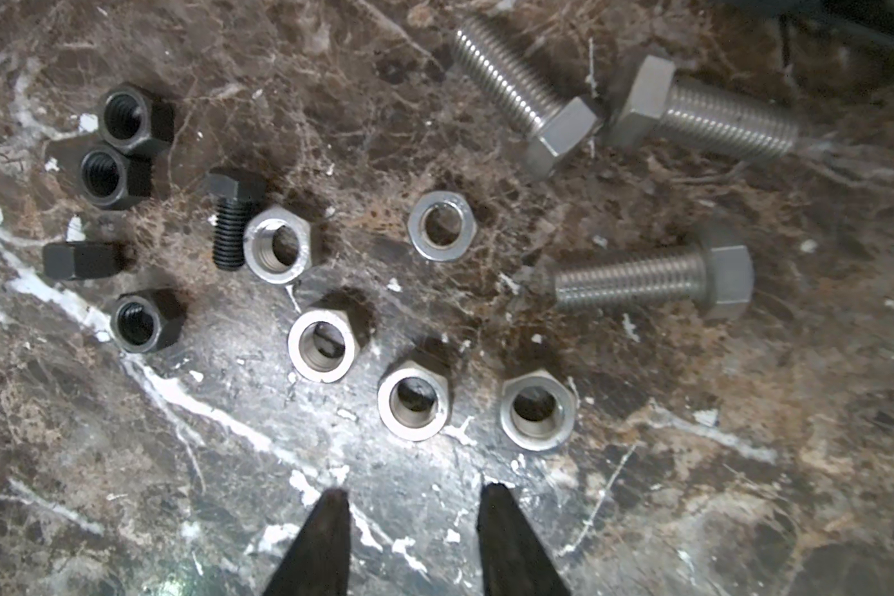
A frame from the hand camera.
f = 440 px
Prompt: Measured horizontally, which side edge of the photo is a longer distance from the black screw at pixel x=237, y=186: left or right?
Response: right

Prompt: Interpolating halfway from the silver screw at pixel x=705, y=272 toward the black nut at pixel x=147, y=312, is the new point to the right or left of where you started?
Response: left

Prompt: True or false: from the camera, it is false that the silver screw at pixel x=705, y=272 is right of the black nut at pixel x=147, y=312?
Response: false

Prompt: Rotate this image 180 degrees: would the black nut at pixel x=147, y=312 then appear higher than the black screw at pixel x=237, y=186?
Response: yes

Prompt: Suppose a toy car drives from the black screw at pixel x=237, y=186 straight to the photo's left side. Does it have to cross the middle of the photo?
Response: no

